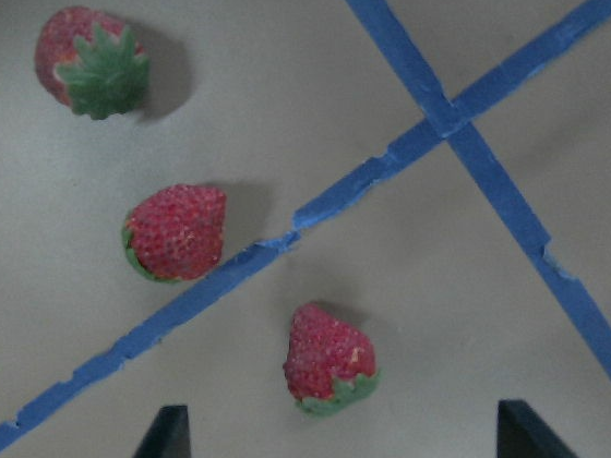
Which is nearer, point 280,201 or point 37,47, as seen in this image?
point 37,47

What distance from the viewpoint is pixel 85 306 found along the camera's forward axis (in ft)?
0.62

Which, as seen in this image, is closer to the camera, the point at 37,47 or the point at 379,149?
the point at 37,47

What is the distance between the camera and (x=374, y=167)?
0.17 meters

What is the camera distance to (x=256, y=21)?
6.46 inches

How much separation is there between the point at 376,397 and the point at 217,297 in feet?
0.23

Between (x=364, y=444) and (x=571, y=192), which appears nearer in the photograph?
(x=571, y=192)

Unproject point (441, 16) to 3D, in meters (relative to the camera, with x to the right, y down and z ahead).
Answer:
(0.043, -0.067, 0.160)

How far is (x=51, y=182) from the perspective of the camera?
18.1 cm

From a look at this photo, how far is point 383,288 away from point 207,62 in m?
0.10

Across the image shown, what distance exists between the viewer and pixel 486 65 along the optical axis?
0.16 meters

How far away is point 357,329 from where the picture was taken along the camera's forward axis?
0.18 meters

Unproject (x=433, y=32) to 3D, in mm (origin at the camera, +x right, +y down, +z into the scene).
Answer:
(40, -62, 161)

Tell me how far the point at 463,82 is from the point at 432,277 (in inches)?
2.60

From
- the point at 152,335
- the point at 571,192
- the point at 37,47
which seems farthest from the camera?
the point at 152,335

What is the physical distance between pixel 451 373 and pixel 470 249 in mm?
47

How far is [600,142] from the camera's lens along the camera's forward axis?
16.4 cm

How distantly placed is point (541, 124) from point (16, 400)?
220 mm

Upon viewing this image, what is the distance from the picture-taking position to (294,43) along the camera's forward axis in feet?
0.54

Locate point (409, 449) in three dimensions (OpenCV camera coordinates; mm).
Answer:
(40, 84, 192)

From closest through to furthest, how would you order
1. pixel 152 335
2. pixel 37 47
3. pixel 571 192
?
1. pixel 37 47
2. pixel 571 192
3. pixel 152 335

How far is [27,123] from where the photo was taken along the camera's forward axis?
177 mm

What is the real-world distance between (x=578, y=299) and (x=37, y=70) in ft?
0.62
